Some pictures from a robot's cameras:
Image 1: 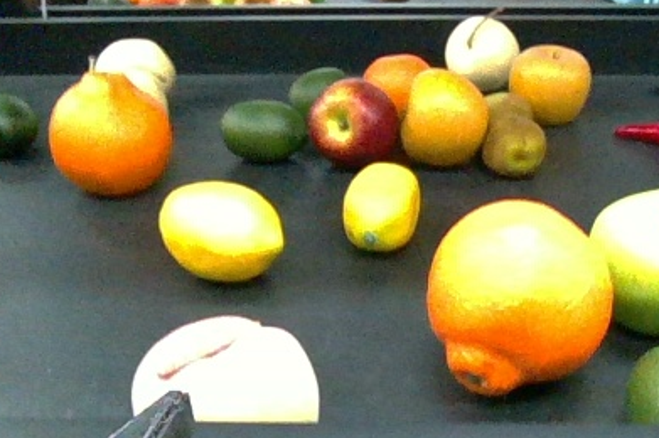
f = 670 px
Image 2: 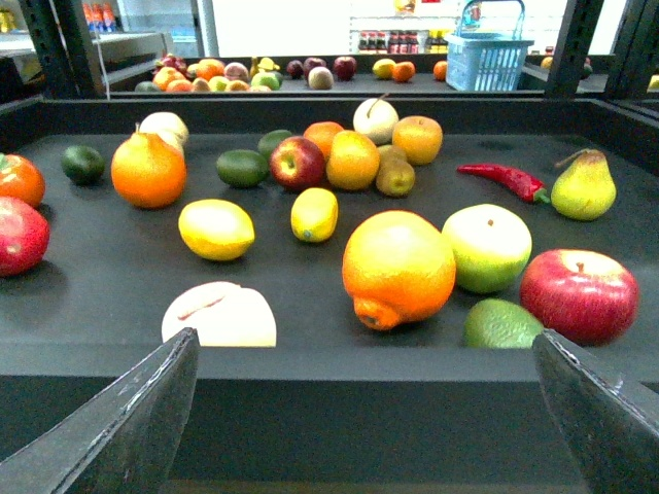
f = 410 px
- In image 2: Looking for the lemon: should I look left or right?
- Left.
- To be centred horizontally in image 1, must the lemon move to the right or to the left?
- Right.
